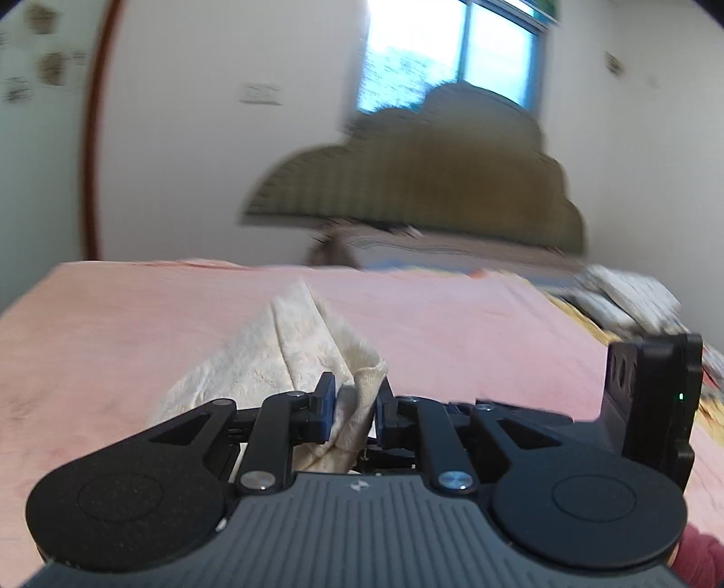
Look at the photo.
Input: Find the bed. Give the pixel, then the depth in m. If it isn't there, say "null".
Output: (453,326), 0.6 metres
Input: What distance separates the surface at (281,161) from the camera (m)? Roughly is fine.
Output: 1.4
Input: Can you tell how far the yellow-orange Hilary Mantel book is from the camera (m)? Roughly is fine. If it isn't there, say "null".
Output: null
